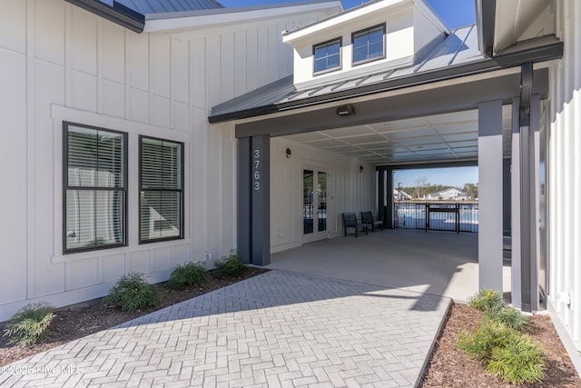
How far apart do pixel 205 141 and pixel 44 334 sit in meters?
4.00

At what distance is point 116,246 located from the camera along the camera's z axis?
15.4 ft

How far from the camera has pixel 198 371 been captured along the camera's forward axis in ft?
8.59

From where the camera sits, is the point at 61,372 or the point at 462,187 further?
the point at 462,187

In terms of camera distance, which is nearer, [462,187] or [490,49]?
[490,49]

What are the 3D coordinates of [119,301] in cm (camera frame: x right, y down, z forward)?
(-227, 142, 407)

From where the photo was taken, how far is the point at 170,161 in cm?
554

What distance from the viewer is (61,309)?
13.2 ft

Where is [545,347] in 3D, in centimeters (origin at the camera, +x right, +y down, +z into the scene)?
(246, 148, 297)

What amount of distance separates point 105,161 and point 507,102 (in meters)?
5.67

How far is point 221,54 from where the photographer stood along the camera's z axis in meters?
6.66

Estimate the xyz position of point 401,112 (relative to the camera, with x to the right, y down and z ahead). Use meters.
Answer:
(1.68, -1.23, 4.63)

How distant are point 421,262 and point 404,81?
417 cm

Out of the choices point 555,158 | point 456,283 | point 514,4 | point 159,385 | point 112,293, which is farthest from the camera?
point 456,283

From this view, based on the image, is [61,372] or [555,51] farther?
[555,51]

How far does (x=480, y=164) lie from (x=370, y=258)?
3.61 metres

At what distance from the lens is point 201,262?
5.89m

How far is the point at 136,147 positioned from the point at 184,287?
2.40 m

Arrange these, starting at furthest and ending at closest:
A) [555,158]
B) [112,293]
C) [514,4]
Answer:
[112,293]
[555,158]
[514,4]

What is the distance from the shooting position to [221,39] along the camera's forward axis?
6613 mm

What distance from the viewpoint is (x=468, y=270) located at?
5.98 meters

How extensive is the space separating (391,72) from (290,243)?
16.6 ft

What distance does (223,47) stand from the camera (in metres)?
6.68
